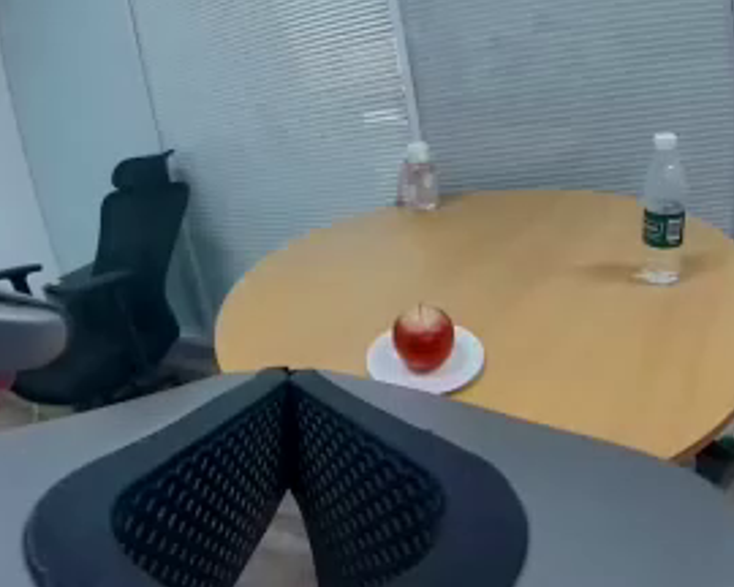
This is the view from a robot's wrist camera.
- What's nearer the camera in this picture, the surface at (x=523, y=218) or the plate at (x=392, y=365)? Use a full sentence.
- Of the surface at (x=523, y=218) and the plate at (x=392, y=365), the shallower in depth is the plate at (x=392, y=365).
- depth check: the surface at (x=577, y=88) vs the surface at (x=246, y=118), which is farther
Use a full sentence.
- Of the surface at (x=577, y=88) and the surface at (x=246, y=118), the camera is farther from the surface at (x=246, y=118).
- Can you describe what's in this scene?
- A round wooden table holds a red apple on a white plate, along with two clear plastic bottles. A black office chair stands to the left, and closed blinds cover the background. The dark fingers of a gripper reach in from the bottom of the view.
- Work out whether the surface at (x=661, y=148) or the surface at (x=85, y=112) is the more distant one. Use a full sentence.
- Depth comparison of the surface at (x=661, y=148) and the surface at (x=85, y=112): the farther is the surface at (x=85, y=112).
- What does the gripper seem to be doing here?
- It seems to be approaching the table with its fingers closed at the tips, perhaps to pick up the apple or after placing it on the plate.
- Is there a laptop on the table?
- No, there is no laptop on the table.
